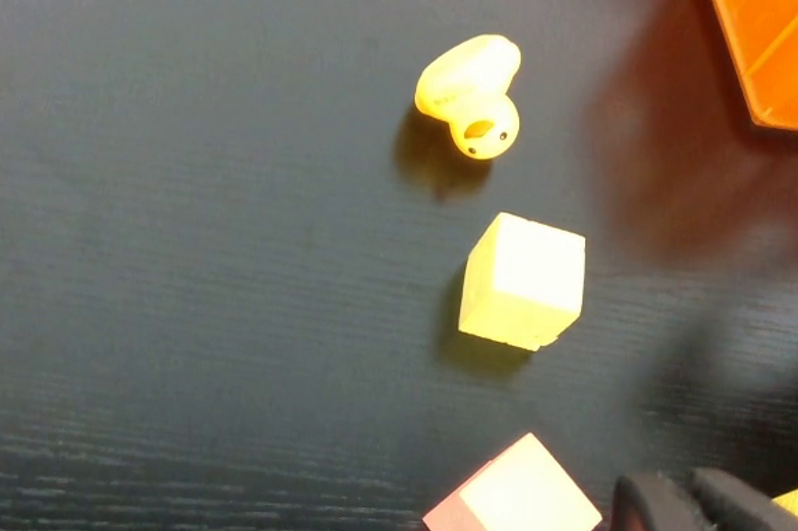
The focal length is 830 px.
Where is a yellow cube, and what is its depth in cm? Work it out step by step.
Position in the image: (525, 272)
Edge pixels: (508, 343), (541, 223)
Size in the image = √((541 − 508)² + (343 − 223)²) = 124 px
Physical size ≈ 5.0 cm
Distance = focal length × physical size / size in the image = 830 × 5.0 / 124 = 33.5 cm
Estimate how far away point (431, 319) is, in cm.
34.4
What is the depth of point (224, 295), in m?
0.33
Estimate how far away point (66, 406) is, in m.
0.29
